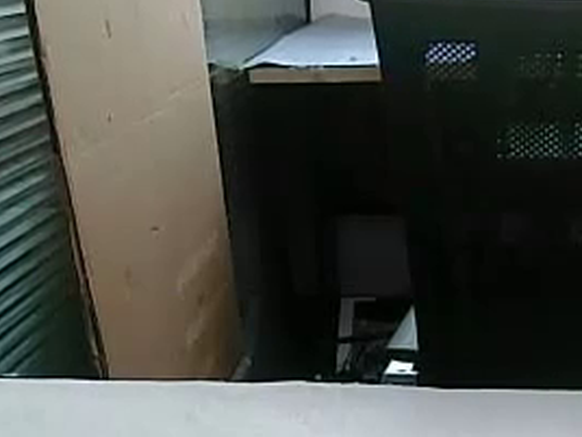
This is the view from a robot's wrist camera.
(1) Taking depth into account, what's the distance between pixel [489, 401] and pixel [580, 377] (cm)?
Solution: I'd say 27.9cm.
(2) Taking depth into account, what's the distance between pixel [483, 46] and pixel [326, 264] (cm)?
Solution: I'd say 100.9cm.
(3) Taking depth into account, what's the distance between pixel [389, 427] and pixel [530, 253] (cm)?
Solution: I'd say 27.1cm.
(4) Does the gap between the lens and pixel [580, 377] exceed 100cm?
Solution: No
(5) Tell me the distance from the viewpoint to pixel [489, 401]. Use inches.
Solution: Looks like 17.1in.
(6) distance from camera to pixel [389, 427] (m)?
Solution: 0.424m, roughly.
